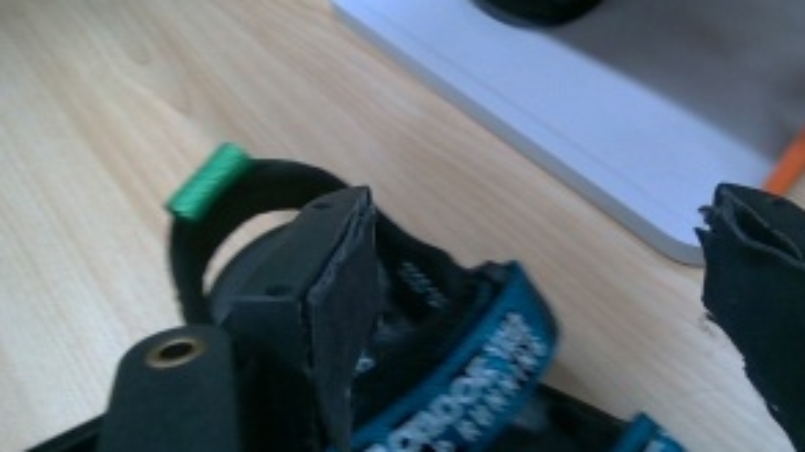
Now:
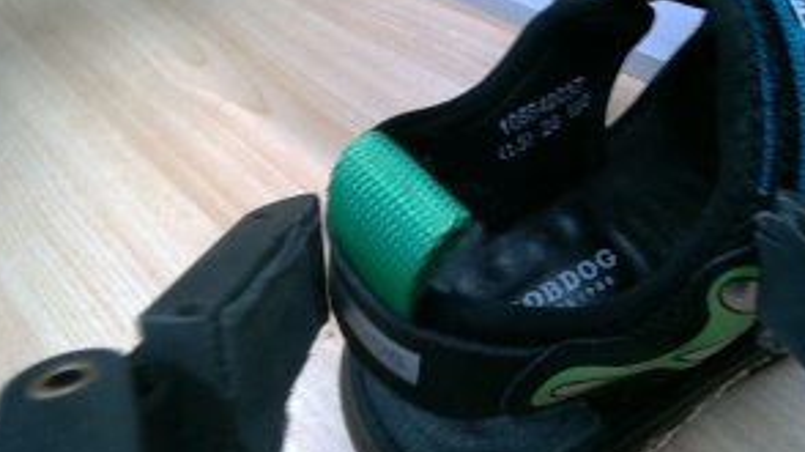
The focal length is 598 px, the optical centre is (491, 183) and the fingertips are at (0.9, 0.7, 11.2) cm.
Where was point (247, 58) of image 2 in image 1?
[183, 64]
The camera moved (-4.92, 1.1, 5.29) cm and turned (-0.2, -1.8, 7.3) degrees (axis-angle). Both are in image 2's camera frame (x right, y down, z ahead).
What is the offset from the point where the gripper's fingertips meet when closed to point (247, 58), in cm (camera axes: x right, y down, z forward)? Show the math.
Match in image 1: (183, 64)
Lens distortion: small
Corrected for the turn = (183, 64) rotated by (0.2, 1.8, -7.3) degrees = (194, 102)
Shift in x = 194 − 247 = -53 px
Pixels from centre = 194 − 491 = -297 px
Depth = (focal length × move right − pixels from centre × move ahead) ÷ shift = (598 × (-4.92) − (-297) × 5.29) ÷ (-53) = (-2942.16 − (-1571.13)) ÷ (-53) = -1371.03 ÷ (-53) = 25.9 cm
Right of the camera = (x − centre x) × depth ÷ focal length = (247 − 491) × 25.9 ÷ 598 = -10.6 cm
Down from the camera = (y − centre y) × depth ÷ focal length = (58 − 183) × 25.9 ÷ 598 = -5.4 cm
From the fingertips = (right, down, depth) − fingertips = (-10.6, -5.4, 25.9) − (0.9, 0.7, 11.2) = (-11.5, -6.1, 14.7) cm
Between the fingers? no
